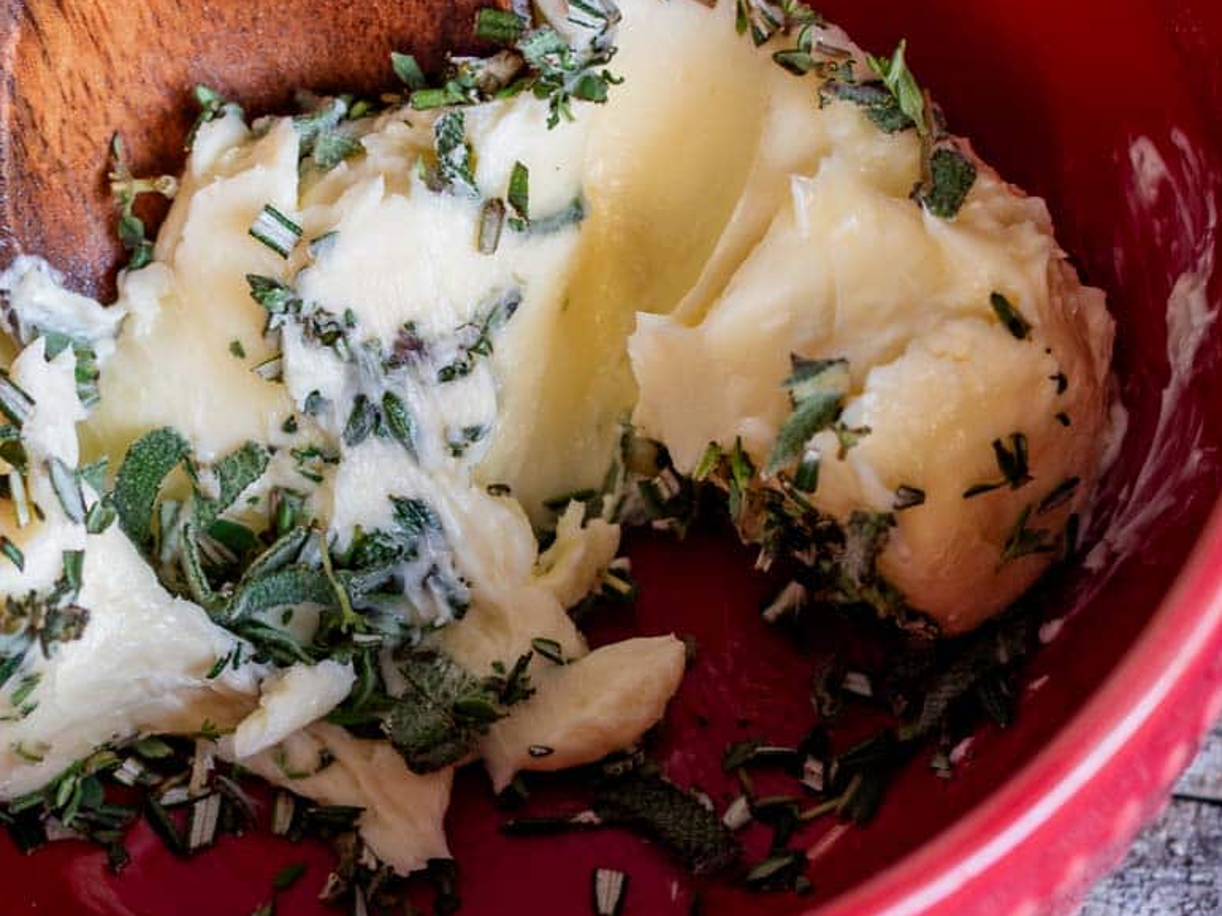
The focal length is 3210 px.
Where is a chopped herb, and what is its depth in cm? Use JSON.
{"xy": [663, 816], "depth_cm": 25.5}
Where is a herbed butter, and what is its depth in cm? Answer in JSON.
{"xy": [450, 409], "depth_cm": 25.7}
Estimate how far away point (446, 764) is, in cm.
25.6
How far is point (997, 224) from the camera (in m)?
0.26
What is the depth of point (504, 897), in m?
0.26
